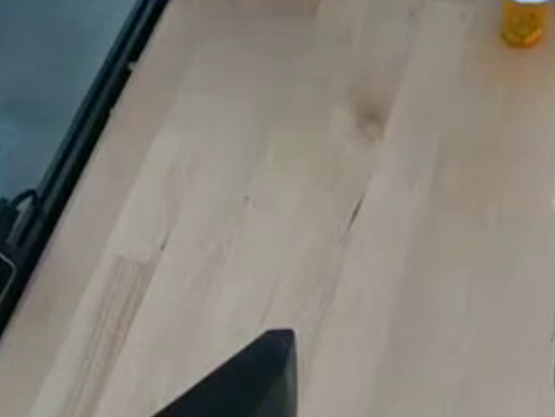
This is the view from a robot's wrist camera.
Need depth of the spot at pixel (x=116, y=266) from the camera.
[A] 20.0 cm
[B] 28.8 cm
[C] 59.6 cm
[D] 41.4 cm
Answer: C
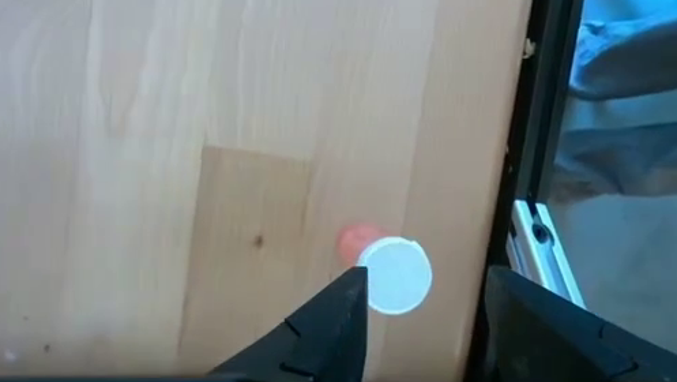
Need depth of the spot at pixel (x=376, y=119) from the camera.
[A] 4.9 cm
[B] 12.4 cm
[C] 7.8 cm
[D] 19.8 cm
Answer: D
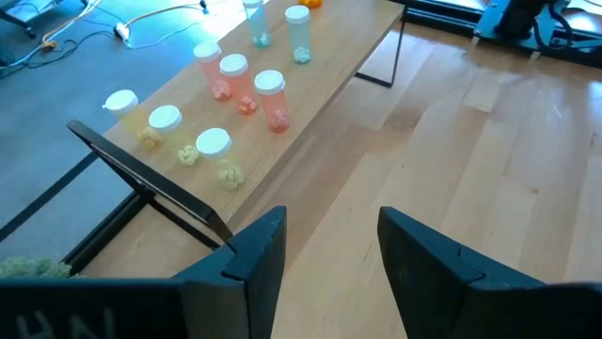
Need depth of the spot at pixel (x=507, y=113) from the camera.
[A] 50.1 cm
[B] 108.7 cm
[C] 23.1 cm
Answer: A
